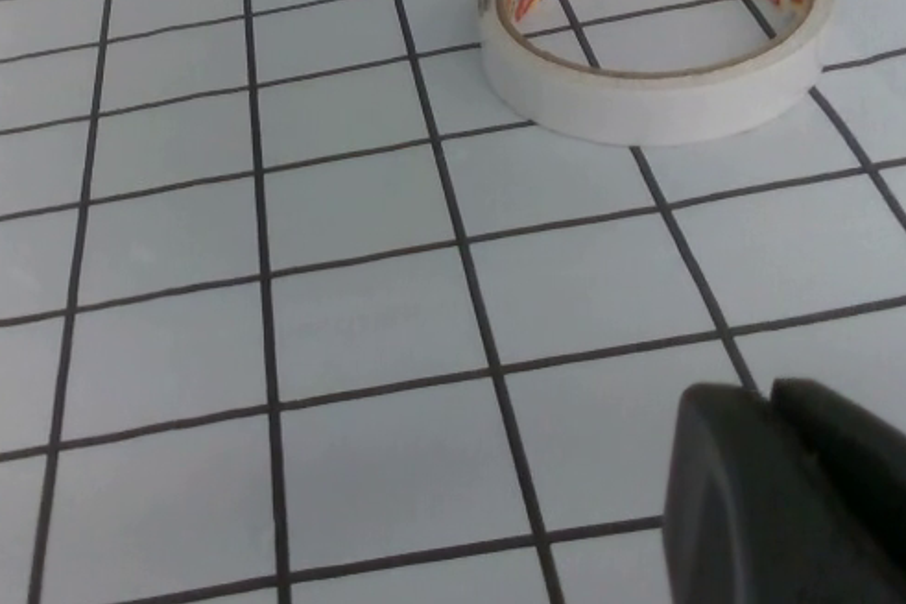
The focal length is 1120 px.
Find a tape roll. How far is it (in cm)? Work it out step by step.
Location: (735, 95)
Edge pixels: (480, 25), (825, 25)
Size in pixels = 825 - 480 = 345 px
Physical size ≈ 8.6 cm
Distance = focal length * physical size / size in pixels = 1120 * 8.6 / 345 = 27.9 cm
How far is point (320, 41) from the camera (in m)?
0.350
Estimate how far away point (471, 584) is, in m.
0.203
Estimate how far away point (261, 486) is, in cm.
22.6
